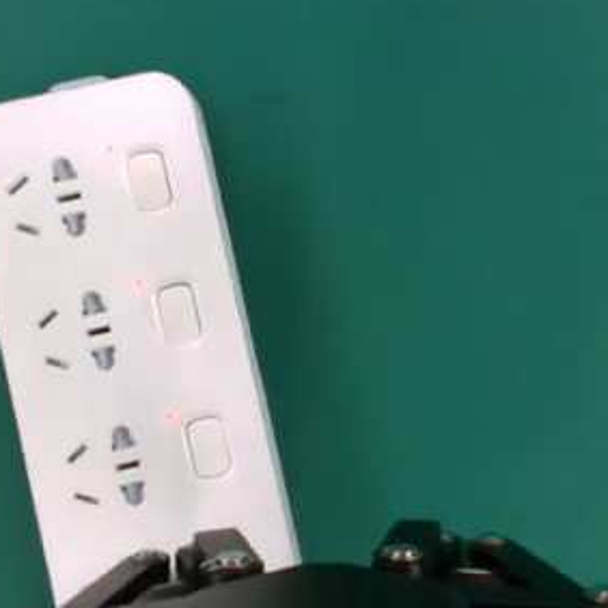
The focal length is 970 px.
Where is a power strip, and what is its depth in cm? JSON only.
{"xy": [95, 208], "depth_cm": 29.8}
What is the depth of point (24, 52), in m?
0.328
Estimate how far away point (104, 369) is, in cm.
29.8
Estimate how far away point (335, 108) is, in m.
0.327
